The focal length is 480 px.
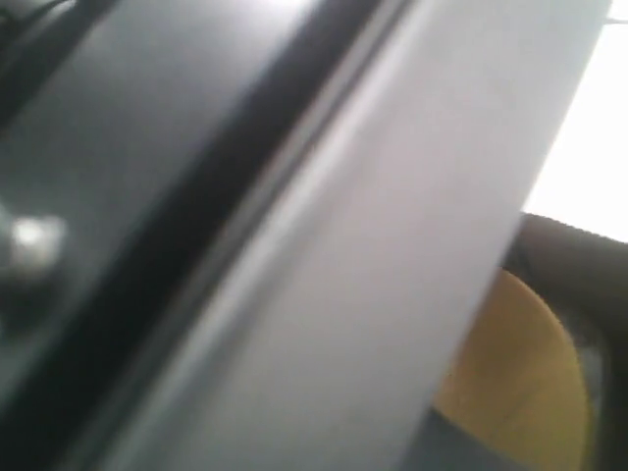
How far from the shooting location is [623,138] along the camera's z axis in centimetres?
42.7

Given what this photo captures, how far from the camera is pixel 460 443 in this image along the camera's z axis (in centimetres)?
6.4

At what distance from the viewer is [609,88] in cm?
47.2

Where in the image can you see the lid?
(521, 372)

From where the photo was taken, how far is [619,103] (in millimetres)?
456

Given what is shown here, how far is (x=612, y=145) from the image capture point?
429 mm
